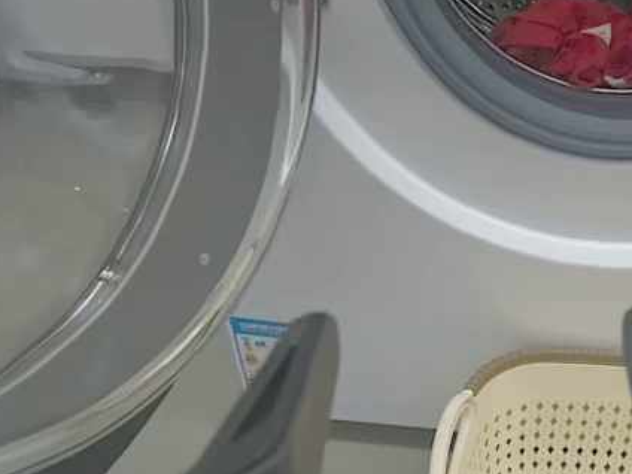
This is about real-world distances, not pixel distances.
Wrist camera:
1. How far is point <337, 215> located from point <464, 87>?
13.2 cm
2. Let me know the depth of point <577, 437>.
54.7 cm
3. Compute the depth of point <526, 233> in camera coordinates.
48.3 cm
4. Please tell me the depth of point <489, 279> as seen from the camera.
51.2 cm
5. Tell me if point <614, 161> is beyond 100 cm from the camera.
no
